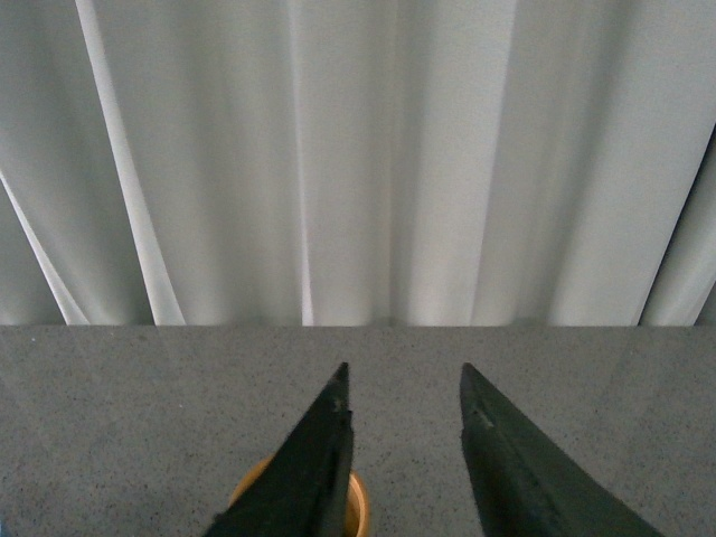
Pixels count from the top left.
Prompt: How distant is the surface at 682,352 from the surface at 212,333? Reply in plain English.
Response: I get 603 mm.

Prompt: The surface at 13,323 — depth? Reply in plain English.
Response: Roughly 608 mm from the viewpoint.

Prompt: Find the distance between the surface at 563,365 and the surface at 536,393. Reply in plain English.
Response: 64 mm or so.

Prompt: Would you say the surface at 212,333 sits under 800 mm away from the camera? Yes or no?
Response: Yes

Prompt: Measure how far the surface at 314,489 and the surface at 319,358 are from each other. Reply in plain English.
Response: Roughly 492 mm.

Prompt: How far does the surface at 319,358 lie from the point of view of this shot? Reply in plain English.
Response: 549 mm.

